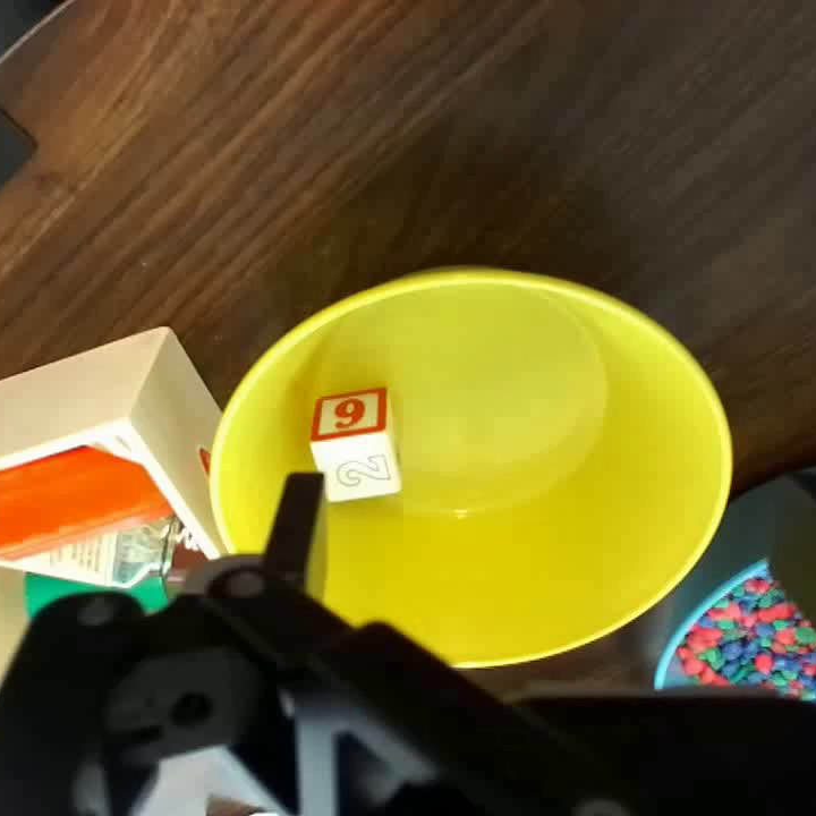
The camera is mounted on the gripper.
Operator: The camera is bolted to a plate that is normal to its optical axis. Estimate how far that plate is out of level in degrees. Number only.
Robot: 36
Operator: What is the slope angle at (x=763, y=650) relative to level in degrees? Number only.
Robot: 6
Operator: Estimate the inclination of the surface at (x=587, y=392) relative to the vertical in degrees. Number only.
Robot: 77
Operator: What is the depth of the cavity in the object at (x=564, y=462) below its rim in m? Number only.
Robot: 0.063
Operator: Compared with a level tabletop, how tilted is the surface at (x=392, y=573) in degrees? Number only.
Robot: 71
